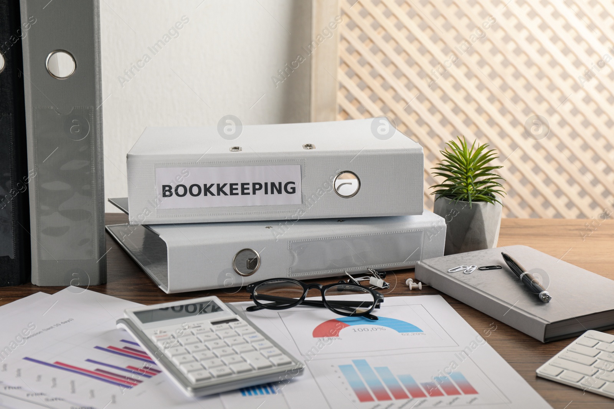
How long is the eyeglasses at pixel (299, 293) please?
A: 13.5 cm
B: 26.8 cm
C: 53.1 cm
A: 13.5 cm
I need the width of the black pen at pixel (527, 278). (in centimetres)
1.2 cm
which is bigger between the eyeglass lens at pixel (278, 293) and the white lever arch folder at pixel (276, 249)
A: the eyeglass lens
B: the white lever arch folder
B: the white lever arch folder
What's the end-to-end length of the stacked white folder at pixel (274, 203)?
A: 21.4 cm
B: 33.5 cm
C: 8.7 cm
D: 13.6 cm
B: 33.5 cm
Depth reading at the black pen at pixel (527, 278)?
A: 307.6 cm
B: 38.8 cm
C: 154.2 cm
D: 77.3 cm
D: 77.3 cm
